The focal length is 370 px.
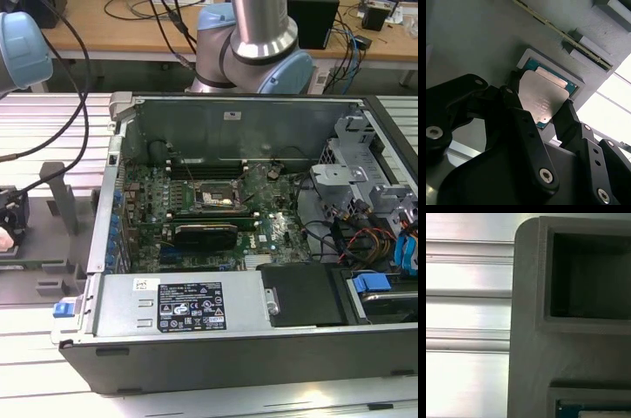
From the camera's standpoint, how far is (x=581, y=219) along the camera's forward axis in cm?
12.3

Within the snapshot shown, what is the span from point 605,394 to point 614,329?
3.7 cm

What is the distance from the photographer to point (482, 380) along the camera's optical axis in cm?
17.2

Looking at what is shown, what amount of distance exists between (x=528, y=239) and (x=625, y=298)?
0.162 feet

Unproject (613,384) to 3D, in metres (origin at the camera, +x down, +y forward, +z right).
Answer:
(0.030, 0.157, 0.037)

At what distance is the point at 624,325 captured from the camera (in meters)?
0.119

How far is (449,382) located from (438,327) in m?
0.025

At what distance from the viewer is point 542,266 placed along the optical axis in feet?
0.405

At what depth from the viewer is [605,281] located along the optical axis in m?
0.157

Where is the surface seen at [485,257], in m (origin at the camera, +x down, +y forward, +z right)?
(-0.026, 0.172, -0.019)

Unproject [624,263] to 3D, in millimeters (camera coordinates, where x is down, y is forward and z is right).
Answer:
(-22, 156, 41)

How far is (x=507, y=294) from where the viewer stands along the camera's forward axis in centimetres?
17.0

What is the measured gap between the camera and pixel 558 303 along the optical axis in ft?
0.455

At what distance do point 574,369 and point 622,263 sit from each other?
51 millimetres

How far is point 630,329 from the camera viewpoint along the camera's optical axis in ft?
0.390

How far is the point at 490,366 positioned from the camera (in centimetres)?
17.1

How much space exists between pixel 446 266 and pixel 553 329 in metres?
0.072
